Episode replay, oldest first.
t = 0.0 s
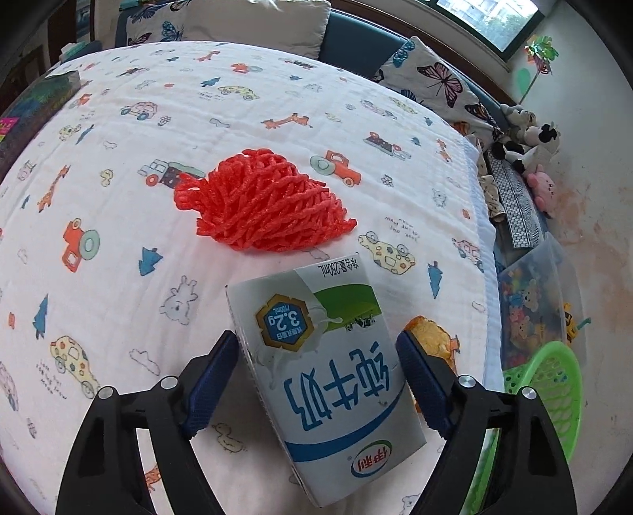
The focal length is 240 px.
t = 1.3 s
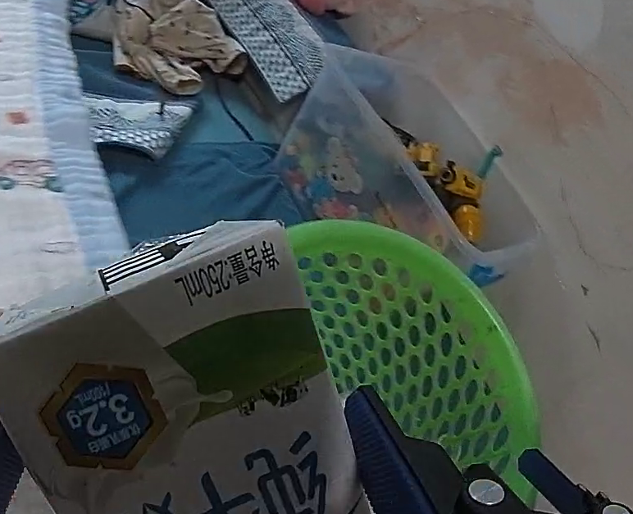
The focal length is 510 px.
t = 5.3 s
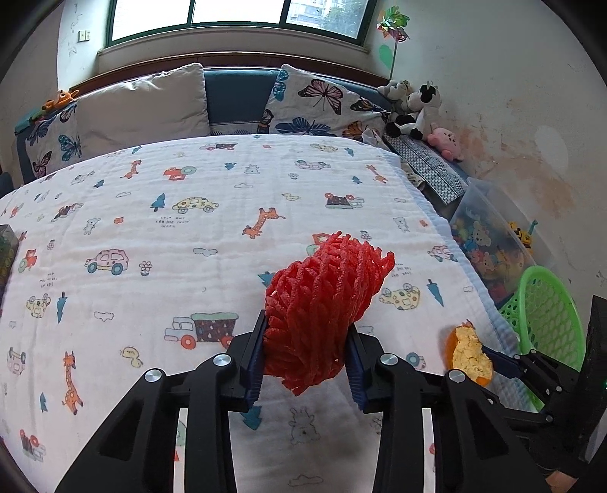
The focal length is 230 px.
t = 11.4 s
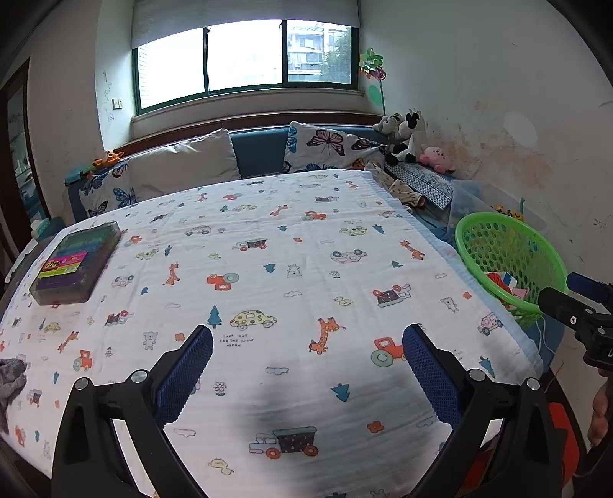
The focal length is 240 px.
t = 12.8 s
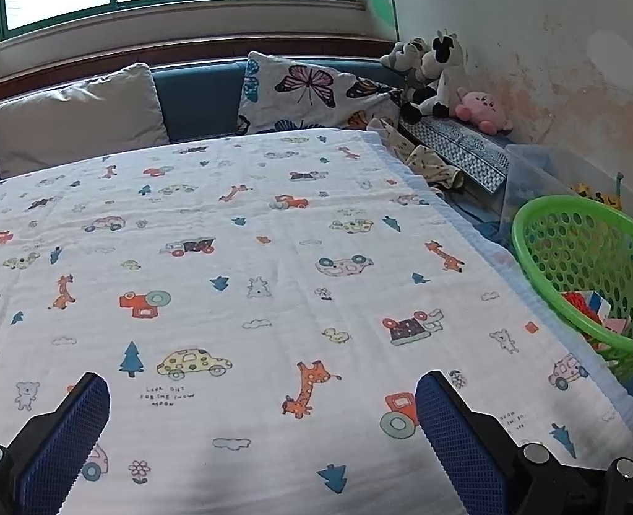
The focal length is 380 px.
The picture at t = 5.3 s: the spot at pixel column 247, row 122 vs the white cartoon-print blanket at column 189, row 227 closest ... The white cartoon-print blanket at column 189, row 227
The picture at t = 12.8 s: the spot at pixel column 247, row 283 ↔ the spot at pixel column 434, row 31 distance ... 158.9 centimeters
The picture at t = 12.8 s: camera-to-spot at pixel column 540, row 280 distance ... 32.7 centimeters
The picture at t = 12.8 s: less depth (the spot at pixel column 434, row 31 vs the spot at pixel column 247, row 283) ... The spot at pixel column 247, row 283
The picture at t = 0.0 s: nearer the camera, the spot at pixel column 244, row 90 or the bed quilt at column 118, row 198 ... The bed quilt at column 118, row 198
